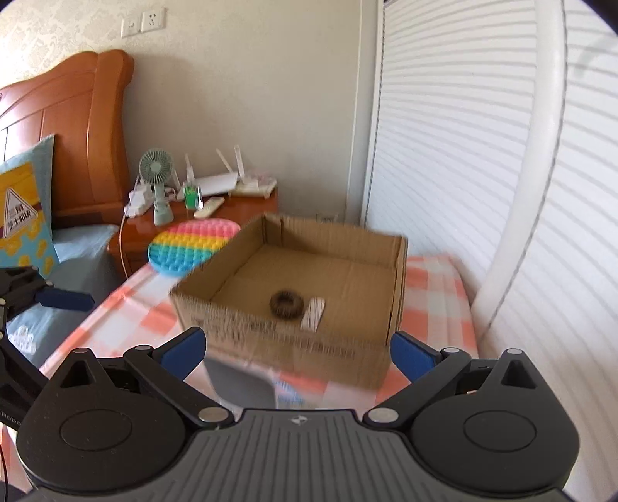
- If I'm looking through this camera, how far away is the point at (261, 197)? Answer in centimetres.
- 89.9 cm.
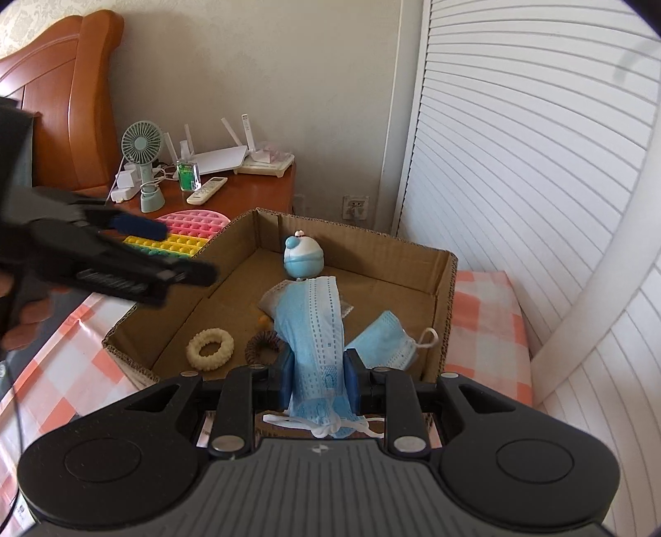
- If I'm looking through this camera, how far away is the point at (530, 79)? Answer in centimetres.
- 27.8 cm.
